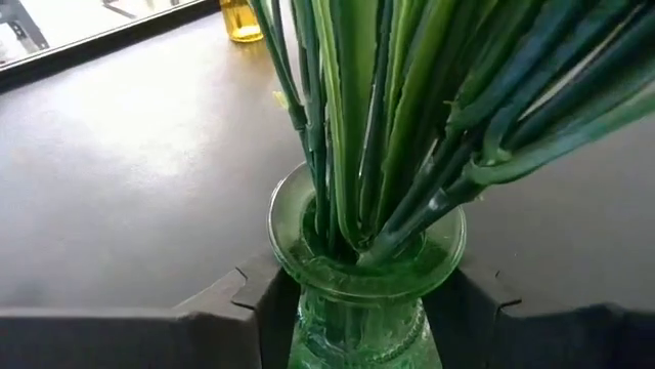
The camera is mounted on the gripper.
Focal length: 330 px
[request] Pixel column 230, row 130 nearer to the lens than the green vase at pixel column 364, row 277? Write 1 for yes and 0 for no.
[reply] 0
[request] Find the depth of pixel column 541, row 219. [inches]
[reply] 9.1 inches
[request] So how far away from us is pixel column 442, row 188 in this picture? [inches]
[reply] 2.6 inches
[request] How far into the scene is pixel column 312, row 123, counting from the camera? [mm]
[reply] 77 millimeters
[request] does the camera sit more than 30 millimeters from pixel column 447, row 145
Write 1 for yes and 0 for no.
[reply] 1
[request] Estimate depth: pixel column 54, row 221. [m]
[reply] 0.244 meters
